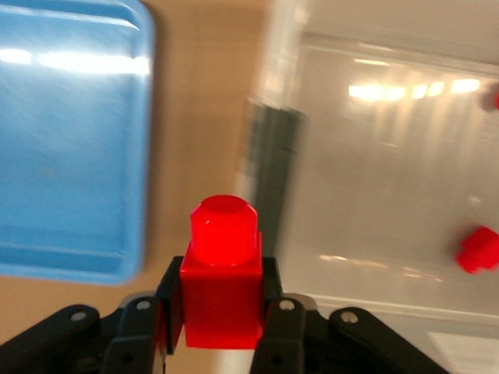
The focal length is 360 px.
Do you know how wide the block is? Answer in cm.
=> The block is approximately 3.1 cm in width.
Say which is nearer to the lens: the block or the black latch.
=> In the comparison between the block and the black latch, the closer to the camera is the block.
What does the block measure lengthwise? Answer in cm.
=> Along its longest axis, the block measures 6.1 cm.
